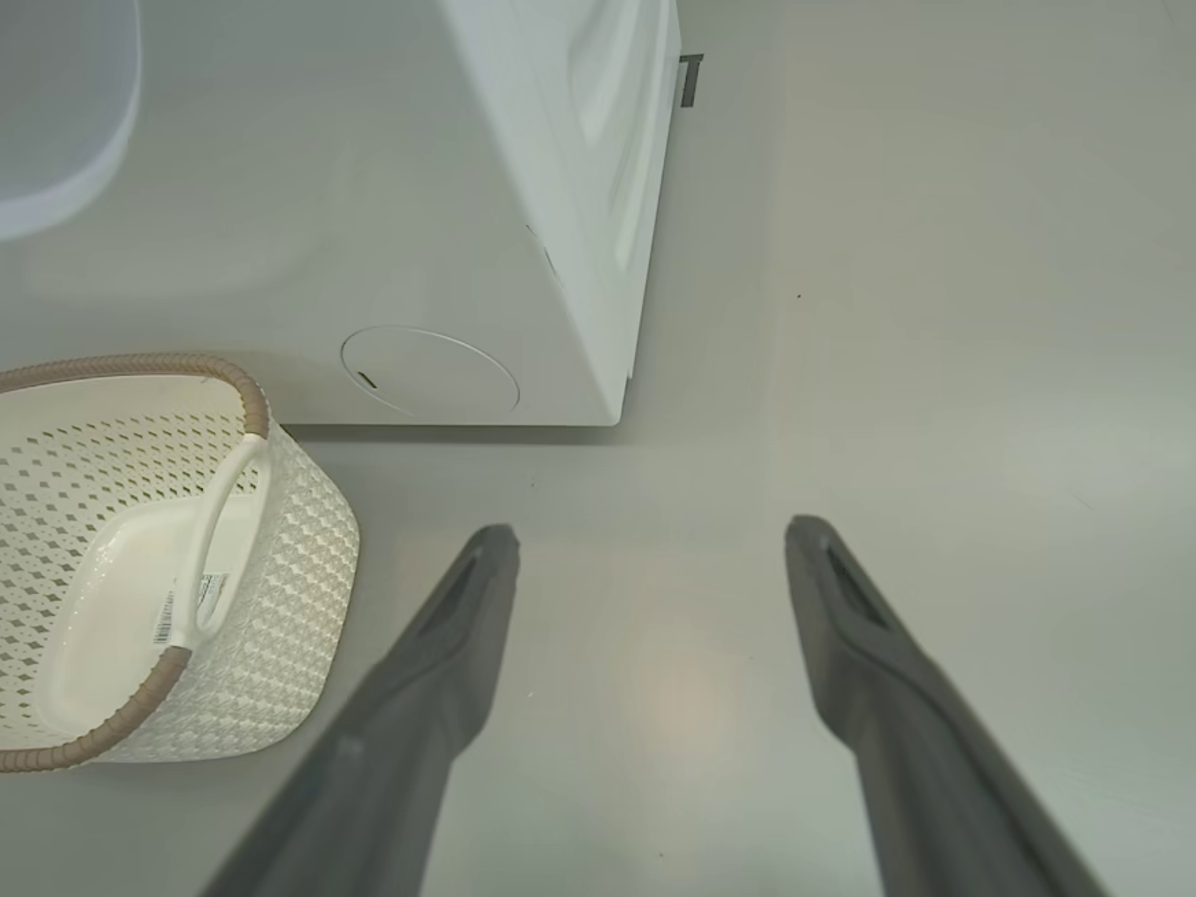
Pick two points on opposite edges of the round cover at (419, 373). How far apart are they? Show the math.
True size ≈ 10.5 cm
Endpoints: (341, 349), (518, 404)
Size in the image = sqrt((518 - 341)^2 + (404 - 349)^2) = 185 px
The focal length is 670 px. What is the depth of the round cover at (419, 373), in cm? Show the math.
Distance = focal length * true size / size in the image = 670 * 10.5 / 185 = 38.0 cm
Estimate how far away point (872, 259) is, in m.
0.49
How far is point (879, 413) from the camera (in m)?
0.43
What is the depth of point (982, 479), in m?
0.40
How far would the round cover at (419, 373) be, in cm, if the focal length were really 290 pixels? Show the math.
Distance = focal length * true size / size in the image = 290 * 10.5 / 185 = 16.5 cm
